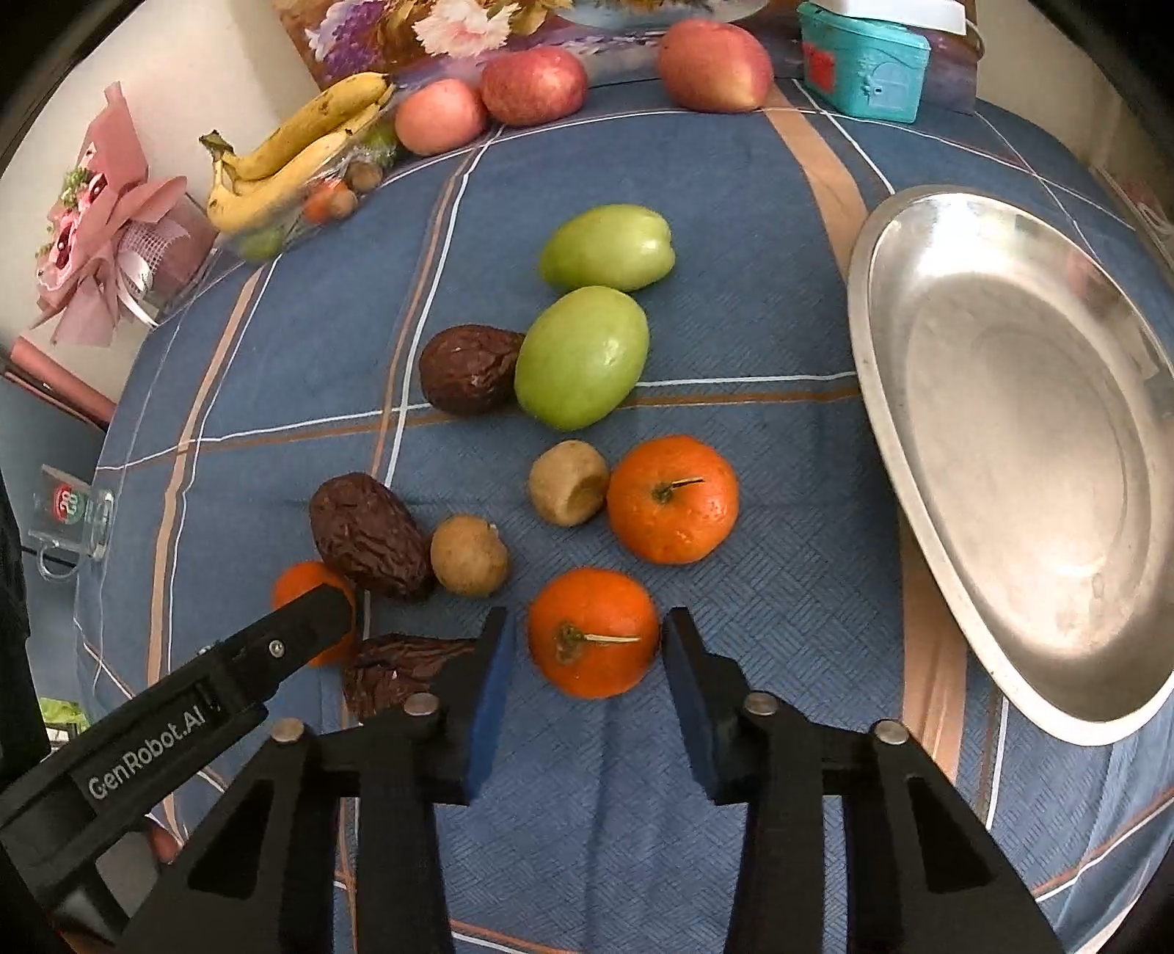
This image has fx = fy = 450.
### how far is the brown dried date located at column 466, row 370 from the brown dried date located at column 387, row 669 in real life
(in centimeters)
Around 10.3 centimetres.

